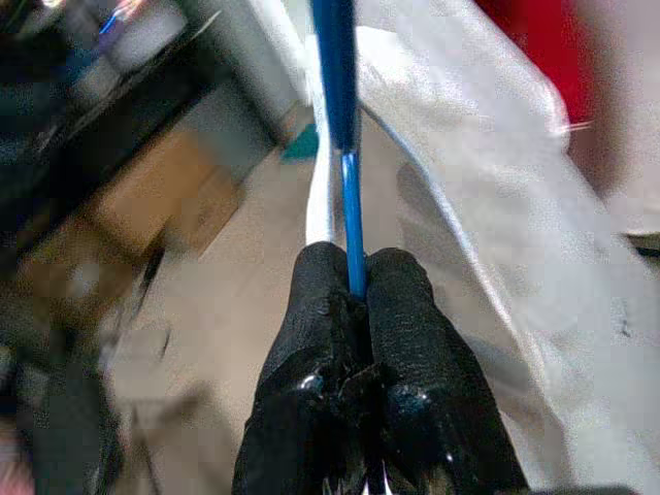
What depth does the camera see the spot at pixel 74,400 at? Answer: 86.0 centimeters
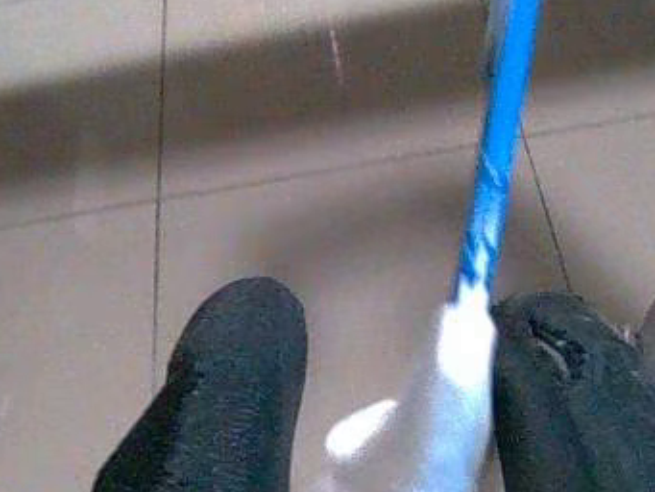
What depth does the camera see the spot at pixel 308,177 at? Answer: 116.6 centimeters
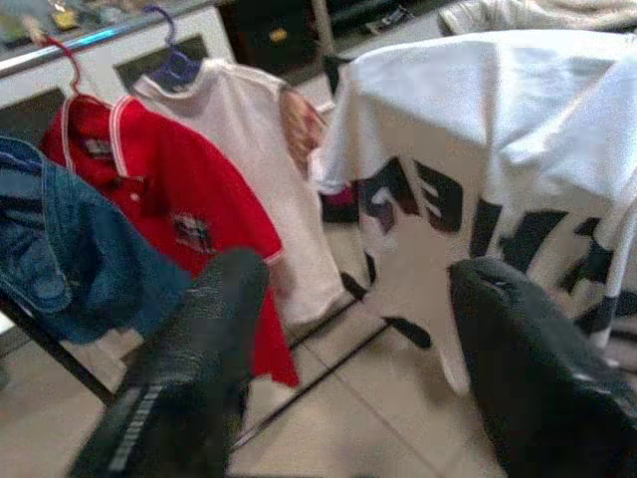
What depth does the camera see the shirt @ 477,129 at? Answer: 28.7 centimeters
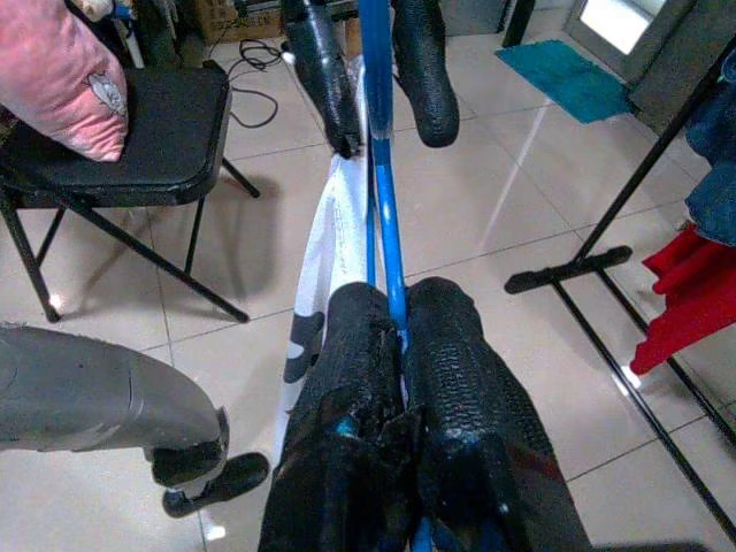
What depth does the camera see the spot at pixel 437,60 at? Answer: 15.7 centimeters
